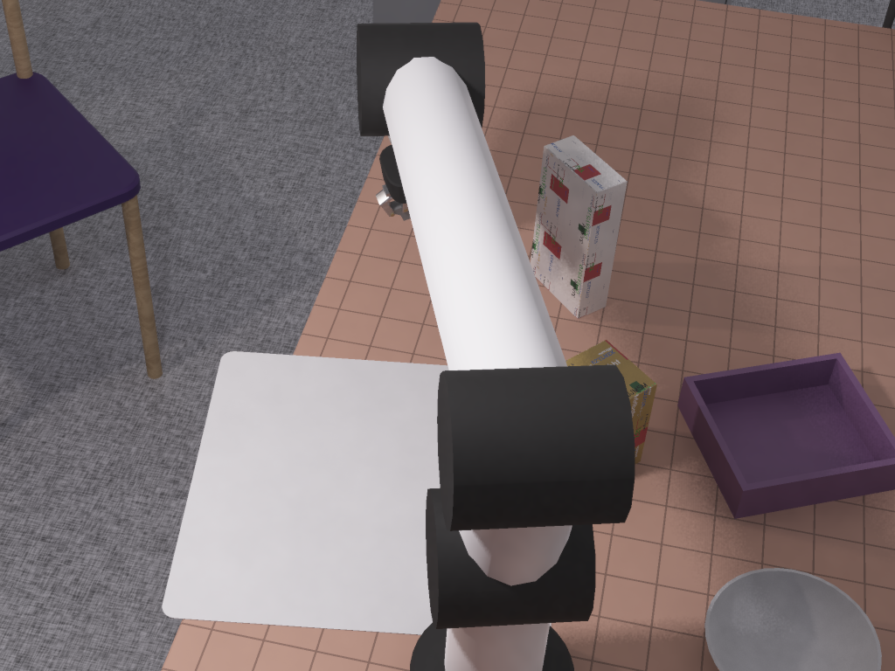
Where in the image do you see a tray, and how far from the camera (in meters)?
(788, 434), 1.398 meters

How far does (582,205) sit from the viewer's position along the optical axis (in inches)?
55.89

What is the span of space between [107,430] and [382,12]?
1.251 m

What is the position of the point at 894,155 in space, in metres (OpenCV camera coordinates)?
(0.573, -0.230, 1.758)

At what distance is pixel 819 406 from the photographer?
1428 mm

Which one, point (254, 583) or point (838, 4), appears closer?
point (254, 583)

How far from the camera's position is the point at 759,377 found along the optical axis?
141.4cm

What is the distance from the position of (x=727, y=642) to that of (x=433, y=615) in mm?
317

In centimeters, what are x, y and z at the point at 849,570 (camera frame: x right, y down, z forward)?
(37.5, 22.0, 128.1)

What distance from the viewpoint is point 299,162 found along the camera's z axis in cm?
309.1

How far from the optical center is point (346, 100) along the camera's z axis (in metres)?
3.276

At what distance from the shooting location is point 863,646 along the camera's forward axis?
1.193 metres

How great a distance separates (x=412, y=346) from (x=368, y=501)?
217 mm

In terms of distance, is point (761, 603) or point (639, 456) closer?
point (761, 603)

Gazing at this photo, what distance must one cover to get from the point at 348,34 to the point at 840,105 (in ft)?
6.163

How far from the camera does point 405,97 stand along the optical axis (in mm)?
1215

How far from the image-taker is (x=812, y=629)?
122.5 cm

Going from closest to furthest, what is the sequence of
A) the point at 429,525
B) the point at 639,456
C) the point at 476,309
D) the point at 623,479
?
the point at 623,479 < the point at 476,309 < the point at 429,525 < the point at 639,456
